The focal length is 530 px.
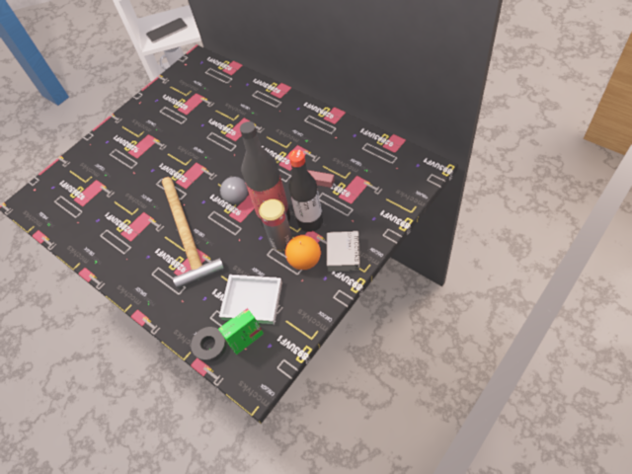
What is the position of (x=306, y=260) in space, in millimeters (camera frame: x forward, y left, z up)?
(1122, 20, -49)

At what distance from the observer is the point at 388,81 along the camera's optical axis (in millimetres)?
1269

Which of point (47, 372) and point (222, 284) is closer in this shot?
point (222, 284)

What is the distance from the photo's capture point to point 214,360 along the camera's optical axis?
1.08 m

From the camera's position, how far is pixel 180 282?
1.16 m

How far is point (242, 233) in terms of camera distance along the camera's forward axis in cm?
124.3

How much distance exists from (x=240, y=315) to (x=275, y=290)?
135 mm

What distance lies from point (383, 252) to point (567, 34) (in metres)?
1.95

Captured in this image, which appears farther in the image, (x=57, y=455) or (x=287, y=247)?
(x=57, y=455)

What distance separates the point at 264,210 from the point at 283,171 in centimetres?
25.5

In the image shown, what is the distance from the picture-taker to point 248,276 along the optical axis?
115.5 centimetres

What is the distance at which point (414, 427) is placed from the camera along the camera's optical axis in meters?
1.62

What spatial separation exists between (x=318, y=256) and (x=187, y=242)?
0.31m

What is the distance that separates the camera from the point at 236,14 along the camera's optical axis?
1.46 m

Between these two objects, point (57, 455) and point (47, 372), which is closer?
point (57, 455)

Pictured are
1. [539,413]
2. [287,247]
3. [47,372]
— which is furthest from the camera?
[47,372]

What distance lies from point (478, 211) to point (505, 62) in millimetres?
862

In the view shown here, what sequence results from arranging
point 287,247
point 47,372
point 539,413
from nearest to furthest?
point 287,247, point 539,413, point 47,372

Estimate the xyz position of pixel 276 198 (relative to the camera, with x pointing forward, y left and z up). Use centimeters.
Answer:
(115.0, 8.5, 8.3)

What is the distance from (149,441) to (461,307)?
1.11 meters

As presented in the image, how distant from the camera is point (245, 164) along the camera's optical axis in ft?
3.53

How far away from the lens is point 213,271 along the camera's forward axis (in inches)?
46.24

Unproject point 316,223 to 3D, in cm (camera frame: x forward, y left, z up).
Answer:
(120.5, -0.1, 3.0)
